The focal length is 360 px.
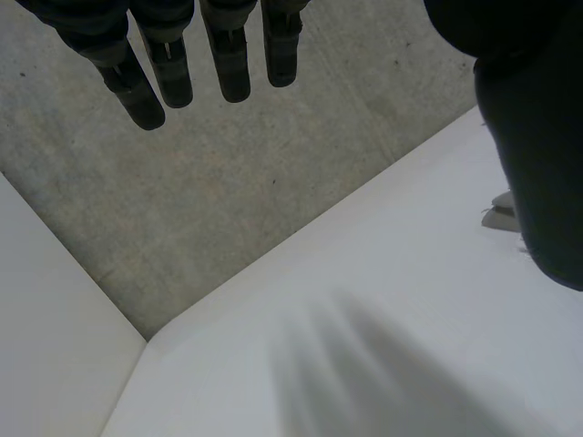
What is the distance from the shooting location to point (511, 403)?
15.8 centimetres

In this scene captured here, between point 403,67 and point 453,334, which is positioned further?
point 403,67

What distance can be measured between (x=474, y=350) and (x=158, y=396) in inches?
13.50

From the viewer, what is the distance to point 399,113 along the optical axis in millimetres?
664

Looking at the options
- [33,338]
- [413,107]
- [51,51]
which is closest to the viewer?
[33,338]

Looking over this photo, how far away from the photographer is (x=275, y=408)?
0.255 meters

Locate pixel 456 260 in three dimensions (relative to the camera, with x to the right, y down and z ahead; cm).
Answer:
(12.7, 3.1, 27.6)

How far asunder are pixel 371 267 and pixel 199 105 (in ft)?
1.391

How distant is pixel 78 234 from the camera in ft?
2.010

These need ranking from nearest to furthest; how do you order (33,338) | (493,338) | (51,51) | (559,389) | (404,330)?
(559,389)
(493,338)
(404,330)
(33,338)
(51,51)

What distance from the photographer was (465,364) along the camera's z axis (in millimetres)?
189

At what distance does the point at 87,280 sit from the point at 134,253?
8.4 centimetres

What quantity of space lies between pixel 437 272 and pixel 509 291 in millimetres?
66

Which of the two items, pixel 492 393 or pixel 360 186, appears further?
pixel 360 186

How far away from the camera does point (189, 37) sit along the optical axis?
0.590m

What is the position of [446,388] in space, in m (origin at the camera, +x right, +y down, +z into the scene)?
(0.080, 0.087, 0.184)

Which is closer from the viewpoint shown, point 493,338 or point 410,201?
point 493,338

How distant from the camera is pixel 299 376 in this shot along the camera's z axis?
270mm

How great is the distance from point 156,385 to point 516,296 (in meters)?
0.396

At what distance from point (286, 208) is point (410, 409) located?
0.493m

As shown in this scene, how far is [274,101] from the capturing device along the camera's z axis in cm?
62.7

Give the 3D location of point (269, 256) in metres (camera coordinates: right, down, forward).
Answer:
(-0.040, 0.061, 0.626)

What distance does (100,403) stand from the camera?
17.34 inches
